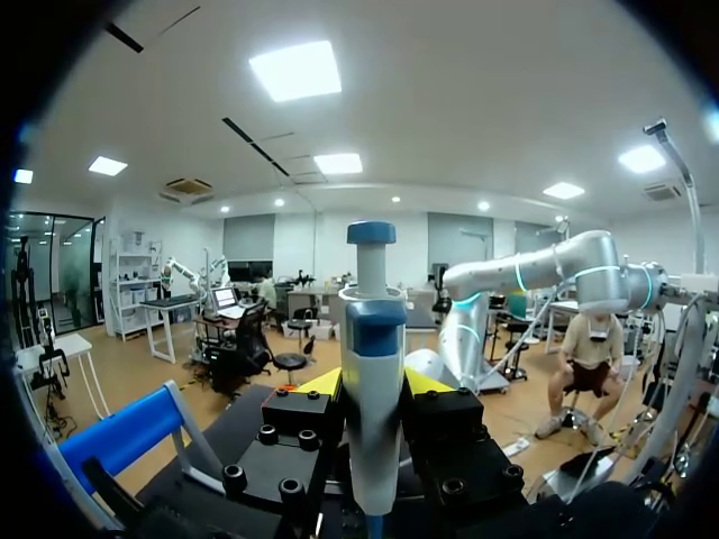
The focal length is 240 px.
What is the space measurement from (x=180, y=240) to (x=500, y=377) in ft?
20.198

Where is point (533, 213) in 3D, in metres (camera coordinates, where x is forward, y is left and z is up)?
(4.398, -3.698, 1.546)

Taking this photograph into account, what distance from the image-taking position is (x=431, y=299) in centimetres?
477.3

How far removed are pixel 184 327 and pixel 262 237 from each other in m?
2.770

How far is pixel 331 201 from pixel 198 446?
475.1cm

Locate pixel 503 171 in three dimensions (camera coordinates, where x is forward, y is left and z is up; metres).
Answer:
(2.788, -1.905, 1.587)

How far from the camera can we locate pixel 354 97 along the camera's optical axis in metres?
1.558

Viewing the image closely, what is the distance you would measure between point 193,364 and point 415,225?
16.246ft

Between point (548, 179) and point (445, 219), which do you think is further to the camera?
point (445, 219)

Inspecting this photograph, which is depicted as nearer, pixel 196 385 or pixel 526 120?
pixel 526 120

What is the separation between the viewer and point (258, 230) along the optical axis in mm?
5218

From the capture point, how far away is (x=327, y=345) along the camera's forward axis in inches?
138.44

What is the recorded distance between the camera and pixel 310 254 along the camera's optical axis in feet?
17.153

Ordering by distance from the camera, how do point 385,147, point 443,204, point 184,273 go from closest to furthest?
point 184,273 → point 385,147 → point 443,204

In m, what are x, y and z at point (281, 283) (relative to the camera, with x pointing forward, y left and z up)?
(4.709, 1.862, -0.045)

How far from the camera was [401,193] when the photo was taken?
4.043 metres

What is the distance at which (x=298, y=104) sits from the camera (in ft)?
5.248

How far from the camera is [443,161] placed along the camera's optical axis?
2.815m

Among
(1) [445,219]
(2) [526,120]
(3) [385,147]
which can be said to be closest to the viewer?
(2) [526,120]

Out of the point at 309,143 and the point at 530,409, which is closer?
the point at 530,409

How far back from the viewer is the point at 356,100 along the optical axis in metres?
1.610

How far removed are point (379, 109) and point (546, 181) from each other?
2837 millimetres

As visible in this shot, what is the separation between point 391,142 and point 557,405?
3.043 m
